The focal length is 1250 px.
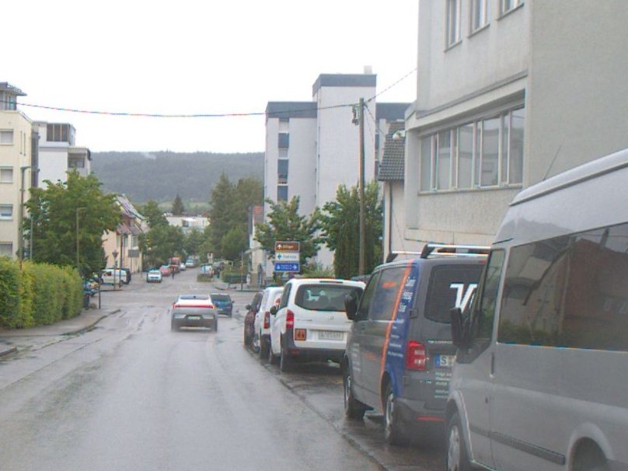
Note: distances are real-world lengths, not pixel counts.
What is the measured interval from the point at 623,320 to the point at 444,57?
34.6 metres

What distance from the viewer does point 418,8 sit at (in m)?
41.8

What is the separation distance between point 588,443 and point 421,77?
3561cm

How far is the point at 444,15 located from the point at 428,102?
9.93 ft

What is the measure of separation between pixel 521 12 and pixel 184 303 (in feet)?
81.9

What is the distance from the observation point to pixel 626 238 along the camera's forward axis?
237 inches

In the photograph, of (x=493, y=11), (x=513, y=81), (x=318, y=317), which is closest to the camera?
(x=318, y=317)

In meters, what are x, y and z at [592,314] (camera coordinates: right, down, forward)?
(1.30, 0.36, 6.11)

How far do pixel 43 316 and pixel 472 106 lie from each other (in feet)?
82.8

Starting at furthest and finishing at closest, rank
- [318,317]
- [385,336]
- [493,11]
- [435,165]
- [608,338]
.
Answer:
1. [435,165]
2. [493,11]
3. [318,317]
4. [385,336]
5. [608,338]

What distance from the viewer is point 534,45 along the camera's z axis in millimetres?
28702

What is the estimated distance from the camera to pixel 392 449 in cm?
1267

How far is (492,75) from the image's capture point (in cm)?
3416

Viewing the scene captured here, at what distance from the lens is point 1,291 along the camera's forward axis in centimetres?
4581

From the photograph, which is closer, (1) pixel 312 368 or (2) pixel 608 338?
(2) pixel 608 338

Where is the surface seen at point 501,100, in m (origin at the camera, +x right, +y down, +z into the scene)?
(4.66, -3.22, 32.46)

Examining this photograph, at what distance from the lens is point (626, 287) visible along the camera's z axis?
6198 millimetres

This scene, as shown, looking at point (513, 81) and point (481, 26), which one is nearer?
point (513, 81)

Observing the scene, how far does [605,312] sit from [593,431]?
58cm

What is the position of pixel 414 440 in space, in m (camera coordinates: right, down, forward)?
(1.04, 2.05, 13.31)

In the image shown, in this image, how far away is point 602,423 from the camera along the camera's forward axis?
6639mm

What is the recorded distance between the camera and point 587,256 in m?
6.27

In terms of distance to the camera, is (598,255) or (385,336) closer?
(598,255)
